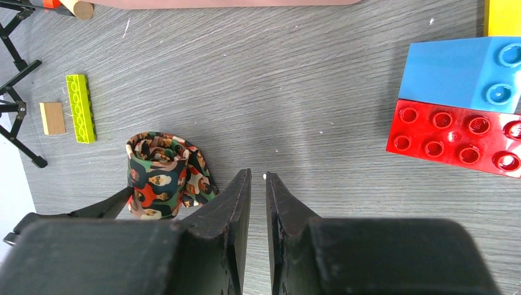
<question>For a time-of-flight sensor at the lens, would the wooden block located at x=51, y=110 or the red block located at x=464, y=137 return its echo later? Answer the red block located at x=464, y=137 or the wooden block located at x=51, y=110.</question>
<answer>The wooden block</answer>
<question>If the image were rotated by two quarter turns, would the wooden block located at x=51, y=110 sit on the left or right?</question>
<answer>Right</answer>
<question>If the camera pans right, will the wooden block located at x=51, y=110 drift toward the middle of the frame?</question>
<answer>No</answer>
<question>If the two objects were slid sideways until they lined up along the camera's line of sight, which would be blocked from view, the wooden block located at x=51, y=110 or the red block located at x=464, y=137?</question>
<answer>The wooden block</answer>
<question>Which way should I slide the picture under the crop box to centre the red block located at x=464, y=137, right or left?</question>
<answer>Left</answer>
